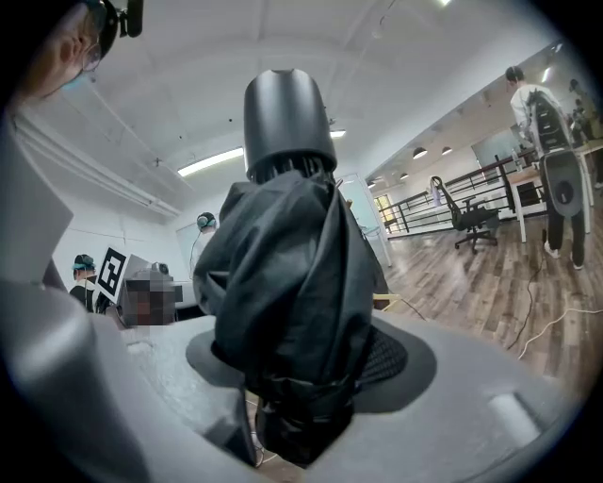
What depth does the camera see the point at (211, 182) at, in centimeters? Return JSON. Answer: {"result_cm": 314.4}
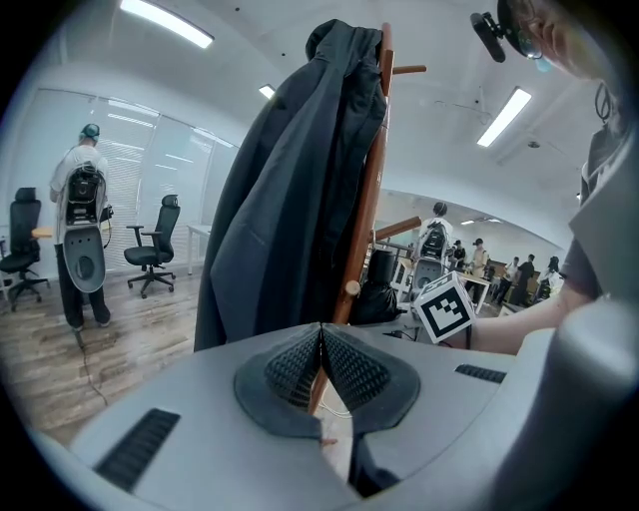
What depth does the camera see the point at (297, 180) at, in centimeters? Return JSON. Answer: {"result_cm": 17.6}
